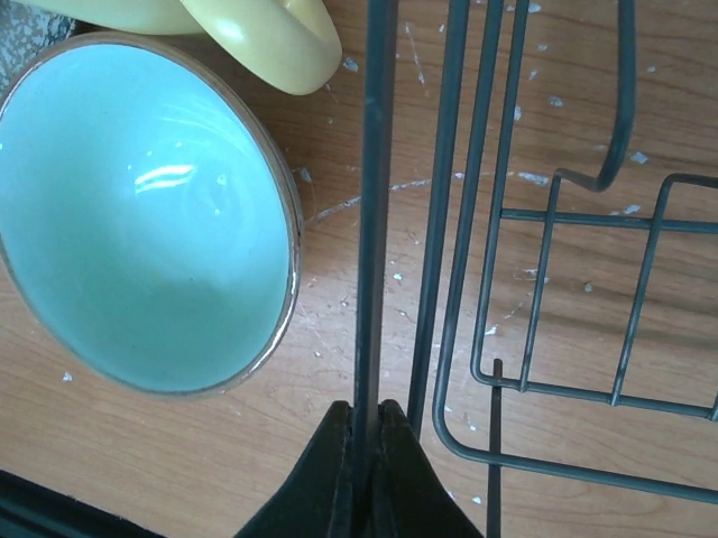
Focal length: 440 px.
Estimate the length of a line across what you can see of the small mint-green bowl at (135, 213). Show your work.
Physical size ≈ 11.6 cm
Opposite edges: (151, 40), (151, 391)
Apparent size = 391 - 40 = 351 px
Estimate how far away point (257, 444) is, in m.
0.23
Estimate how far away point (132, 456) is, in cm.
26.5
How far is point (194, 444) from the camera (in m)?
0.25
